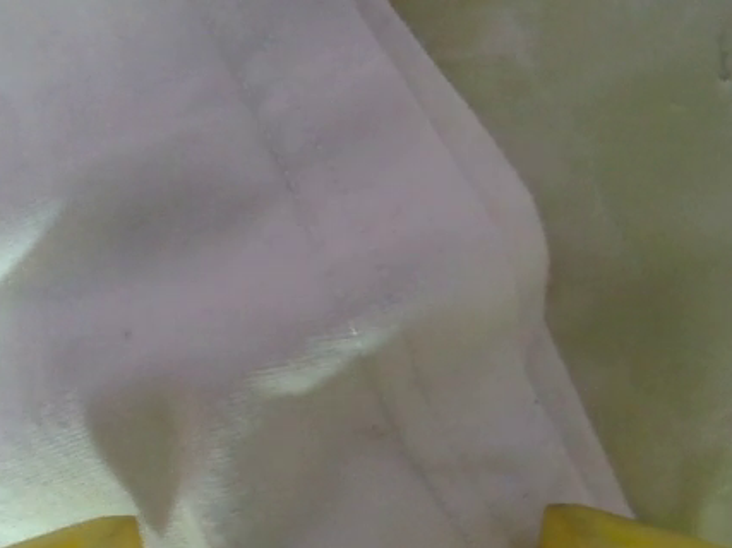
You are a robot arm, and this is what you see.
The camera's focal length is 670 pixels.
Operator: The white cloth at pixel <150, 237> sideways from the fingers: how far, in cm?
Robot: left: 3.0 cm
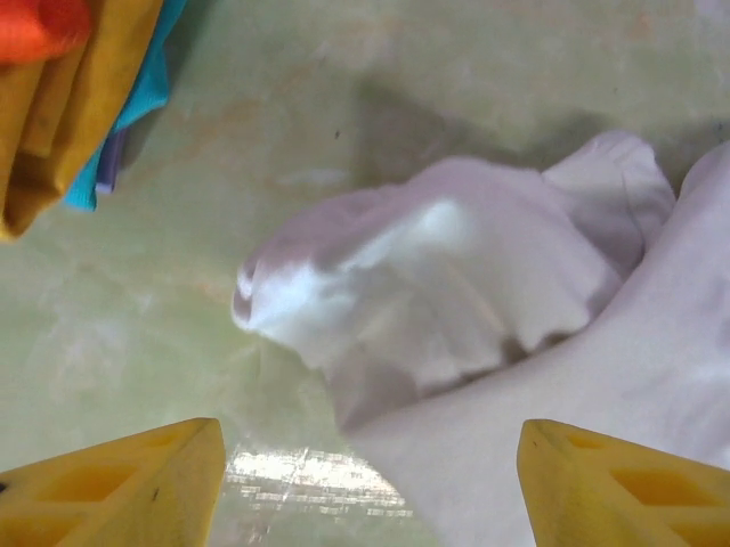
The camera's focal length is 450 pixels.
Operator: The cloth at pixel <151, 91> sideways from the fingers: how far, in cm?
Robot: left: 7.5 cm
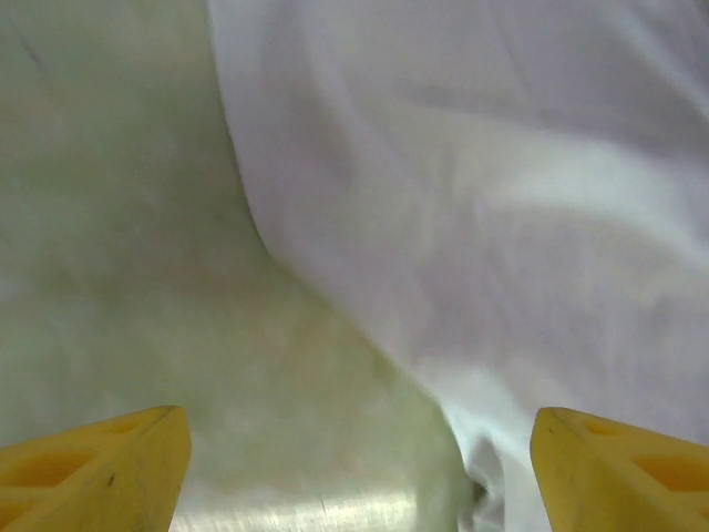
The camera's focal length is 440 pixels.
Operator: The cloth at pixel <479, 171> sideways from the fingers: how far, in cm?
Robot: right: 5.7 cm
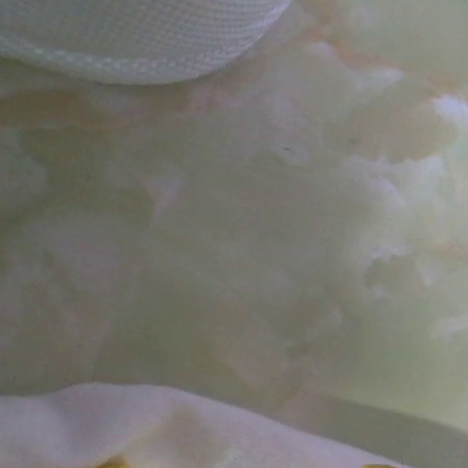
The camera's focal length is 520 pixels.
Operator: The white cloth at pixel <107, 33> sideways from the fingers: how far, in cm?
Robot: left: 1.8 cm
